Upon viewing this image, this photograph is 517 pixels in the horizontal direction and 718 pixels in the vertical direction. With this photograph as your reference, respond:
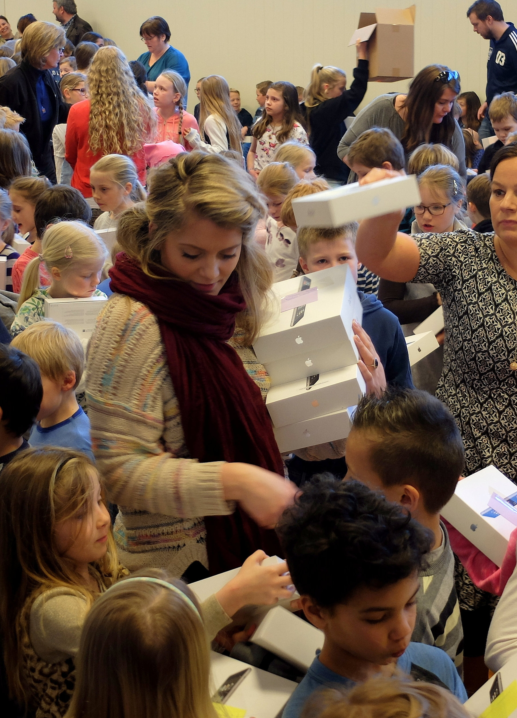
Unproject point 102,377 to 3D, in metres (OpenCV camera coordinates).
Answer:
(-0.32, 0.04, 1.46)

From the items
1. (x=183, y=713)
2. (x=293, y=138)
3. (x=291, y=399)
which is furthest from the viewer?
(x=293, y=138)

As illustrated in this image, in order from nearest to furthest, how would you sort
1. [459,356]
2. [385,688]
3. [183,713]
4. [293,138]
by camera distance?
[385,688], [183,713], [459,356], [293,138]

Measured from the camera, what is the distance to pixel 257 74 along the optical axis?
10.9 m

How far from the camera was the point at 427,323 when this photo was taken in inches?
117

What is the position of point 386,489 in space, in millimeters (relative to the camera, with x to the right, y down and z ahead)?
(287, 293, 1588)

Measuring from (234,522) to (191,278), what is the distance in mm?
549

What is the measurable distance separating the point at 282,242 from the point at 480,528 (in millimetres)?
2226

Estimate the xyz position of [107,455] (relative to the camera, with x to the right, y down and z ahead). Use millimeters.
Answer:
(-315, 200, 1474)

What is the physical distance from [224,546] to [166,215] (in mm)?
728

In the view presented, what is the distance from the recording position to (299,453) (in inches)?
76.3

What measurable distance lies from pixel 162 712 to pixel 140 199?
3.45 metres

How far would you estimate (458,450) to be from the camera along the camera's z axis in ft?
5.39

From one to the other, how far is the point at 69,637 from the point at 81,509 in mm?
273

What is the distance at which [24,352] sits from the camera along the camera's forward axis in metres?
2.33

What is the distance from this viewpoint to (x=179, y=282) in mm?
1498

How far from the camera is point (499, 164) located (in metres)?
1.91

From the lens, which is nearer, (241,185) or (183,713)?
(183,713)

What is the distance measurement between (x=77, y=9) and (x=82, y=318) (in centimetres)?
1181

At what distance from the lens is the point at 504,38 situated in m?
6.38

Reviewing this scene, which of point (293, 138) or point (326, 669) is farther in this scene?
point (293, 138)

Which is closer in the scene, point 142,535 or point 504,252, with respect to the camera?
point 142,535

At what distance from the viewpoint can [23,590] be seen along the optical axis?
60.6 inches
